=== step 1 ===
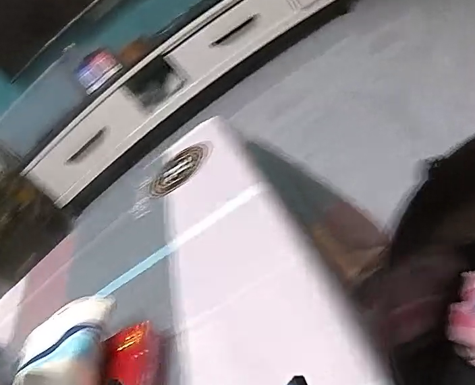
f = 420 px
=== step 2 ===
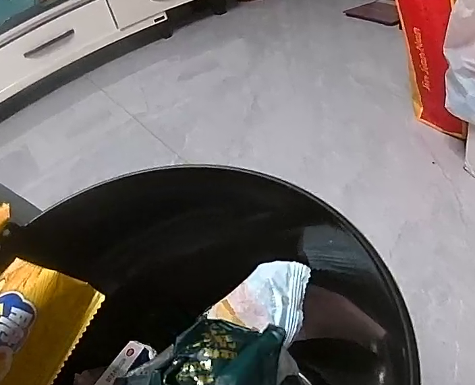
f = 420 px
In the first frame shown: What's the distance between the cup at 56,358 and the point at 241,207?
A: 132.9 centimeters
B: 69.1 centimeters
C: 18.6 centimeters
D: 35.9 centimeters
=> C
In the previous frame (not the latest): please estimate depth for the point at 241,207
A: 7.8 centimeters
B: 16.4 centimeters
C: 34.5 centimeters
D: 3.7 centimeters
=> C
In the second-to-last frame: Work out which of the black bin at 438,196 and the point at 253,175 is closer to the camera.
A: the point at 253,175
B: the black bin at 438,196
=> B
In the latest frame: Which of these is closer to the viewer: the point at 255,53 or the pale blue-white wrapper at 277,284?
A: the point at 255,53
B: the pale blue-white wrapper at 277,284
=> B
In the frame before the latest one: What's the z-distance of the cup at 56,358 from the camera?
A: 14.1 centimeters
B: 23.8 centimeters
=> B
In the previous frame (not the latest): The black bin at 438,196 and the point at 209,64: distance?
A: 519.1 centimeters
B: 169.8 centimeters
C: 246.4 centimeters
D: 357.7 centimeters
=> B
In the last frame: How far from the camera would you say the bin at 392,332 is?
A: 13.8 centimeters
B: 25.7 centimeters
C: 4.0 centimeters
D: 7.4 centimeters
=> A
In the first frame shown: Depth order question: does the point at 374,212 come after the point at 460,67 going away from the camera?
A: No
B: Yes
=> A
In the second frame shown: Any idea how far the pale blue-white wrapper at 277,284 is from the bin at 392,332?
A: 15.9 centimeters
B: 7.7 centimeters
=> B
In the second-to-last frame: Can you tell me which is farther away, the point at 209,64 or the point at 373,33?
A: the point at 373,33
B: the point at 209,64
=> B
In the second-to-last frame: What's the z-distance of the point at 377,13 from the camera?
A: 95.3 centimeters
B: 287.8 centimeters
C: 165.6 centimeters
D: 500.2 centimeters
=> C
